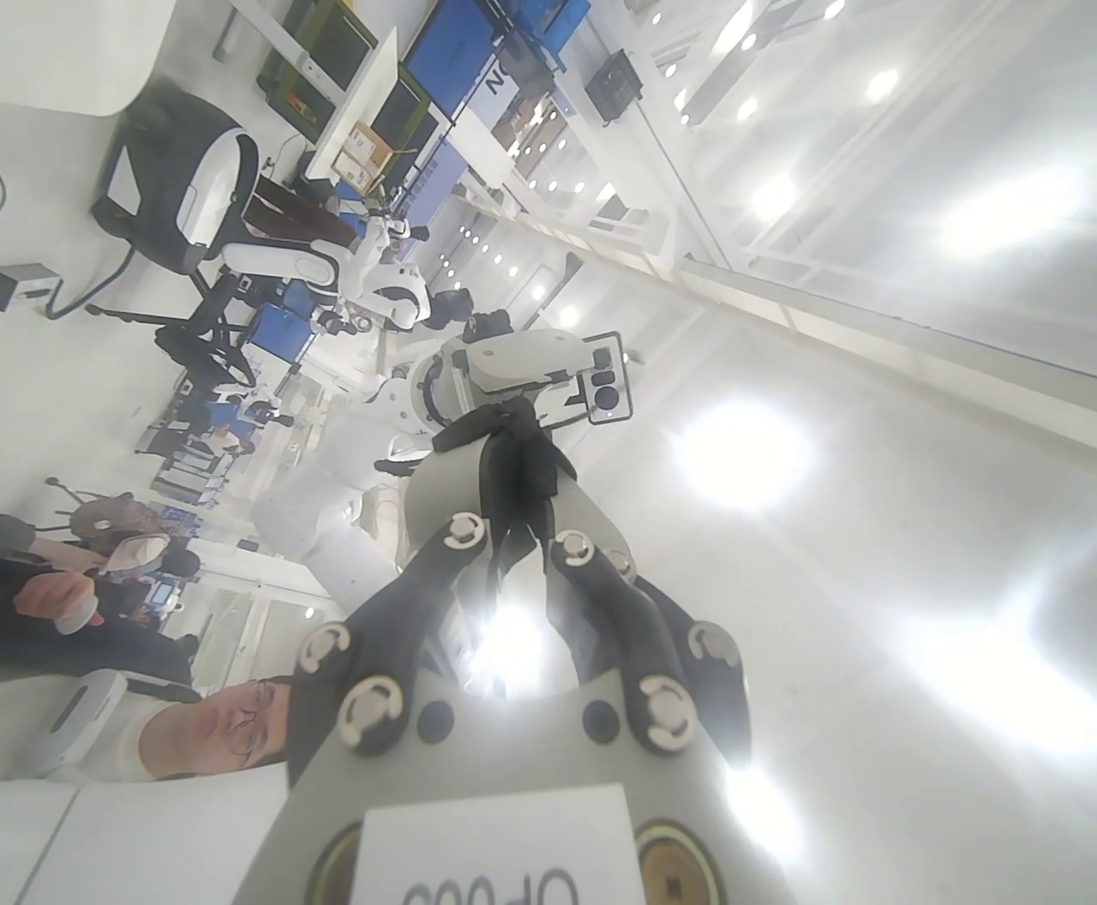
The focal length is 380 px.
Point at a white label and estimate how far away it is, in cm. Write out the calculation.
Location: (566, 847)
Edge pixels: (361, 845), (634, 845)
Span in pixels = 634 - 361 = 273 px
Physical span ≈ 3.4 cm
Depth = focal length × physical span / span in pixels = 380 × 3.4 / 273 = 4.7 cm
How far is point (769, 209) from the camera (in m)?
4.835
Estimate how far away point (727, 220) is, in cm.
518.0
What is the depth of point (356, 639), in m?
0.073
